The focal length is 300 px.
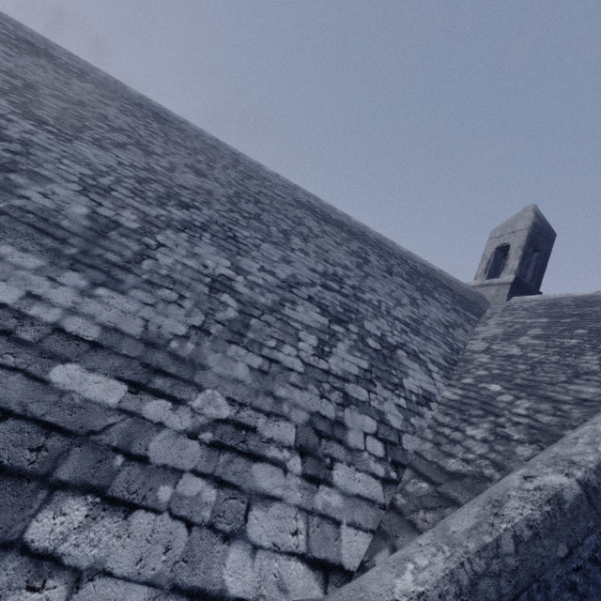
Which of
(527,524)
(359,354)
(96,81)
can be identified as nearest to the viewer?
(527,524)

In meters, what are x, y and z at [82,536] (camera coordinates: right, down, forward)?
(-1.29, 1.39, 1.77)

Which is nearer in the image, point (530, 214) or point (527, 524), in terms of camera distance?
point (527, 524)

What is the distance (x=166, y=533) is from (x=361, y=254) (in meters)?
6.54

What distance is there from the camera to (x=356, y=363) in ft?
13.8

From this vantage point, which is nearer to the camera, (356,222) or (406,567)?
(406,567)

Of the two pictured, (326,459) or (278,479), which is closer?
(278,479)

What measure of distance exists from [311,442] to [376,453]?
2.68 ft

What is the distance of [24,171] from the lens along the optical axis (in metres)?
3.69

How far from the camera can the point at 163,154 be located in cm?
614

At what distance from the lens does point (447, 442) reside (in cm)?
354

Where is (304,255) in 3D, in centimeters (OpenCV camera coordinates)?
(8, -86, 578)

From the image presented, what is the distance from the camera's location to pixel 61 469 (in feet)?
6.38

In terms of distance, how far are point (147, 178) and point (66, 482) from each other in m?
4.57

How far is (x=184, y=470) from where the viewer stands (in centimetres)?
227

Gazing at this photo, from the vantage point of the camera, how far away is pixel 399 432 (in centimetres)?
367

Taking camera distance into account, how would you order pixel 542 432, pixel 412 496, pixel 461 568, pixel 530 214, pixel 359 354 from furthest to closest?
pixel 530 214 → pixel 359 354 → pixel 542 432 → pixel 412 496 → pixel 461 568

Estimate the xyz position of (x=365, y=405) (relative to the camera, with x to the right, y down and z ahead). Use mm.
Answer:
(808, 1296, 3721)

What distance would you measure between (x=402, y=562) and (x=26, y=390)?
9.44 ft

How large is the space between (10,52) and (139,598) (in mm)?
9796

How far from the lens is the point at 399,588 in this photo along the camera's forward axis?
6.15 ft

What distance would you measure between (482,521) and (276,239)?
479 centimetres

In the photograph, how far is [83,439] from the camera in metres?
2.11
